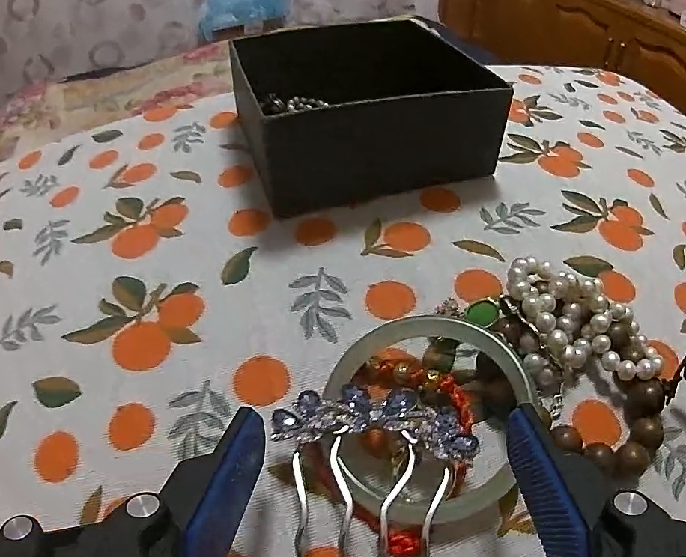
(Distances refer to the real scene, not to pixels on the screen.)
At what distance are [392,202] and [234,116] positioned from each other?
0.146 m

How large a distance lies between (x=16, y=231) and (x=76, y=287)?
0.085m

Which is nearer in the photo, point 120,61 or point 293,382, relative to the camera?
point 293,382

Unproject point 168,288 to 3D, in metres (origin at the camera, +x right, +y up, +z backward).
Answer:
(-0.079, -0.004, -0.197)

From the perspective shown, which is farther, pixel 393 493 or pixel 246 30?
pixel 246 30

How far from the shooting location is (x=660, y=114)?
0.340 metres

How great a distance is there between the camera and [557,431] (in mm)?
136

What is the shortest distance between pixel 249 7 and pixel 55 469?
6.645 feet

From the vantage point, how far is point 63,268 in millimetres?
208

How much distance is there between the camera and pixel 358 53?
0.295m

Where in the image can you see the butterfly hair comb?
[374,424]

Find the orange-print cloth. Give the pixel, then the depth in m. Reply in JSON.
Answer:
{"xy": [89, 252], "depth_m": 0.215}

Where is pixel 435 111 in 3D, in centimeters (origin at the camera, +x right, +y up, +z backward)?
(4.3, 8.0, -20.6)

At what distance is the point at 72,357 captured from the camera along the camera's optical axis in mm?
172

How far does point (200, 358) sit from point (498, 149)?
18.5cm

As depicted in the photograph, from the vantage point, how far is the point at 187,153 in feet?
0.902

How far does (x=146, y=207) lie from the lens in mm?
238

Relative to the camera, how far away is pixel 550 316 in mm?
153

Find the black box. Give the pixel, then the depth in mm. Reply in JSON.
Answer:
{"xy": [374, 117], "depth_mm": 198}

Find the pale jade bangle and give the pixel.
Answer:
(508, 364)
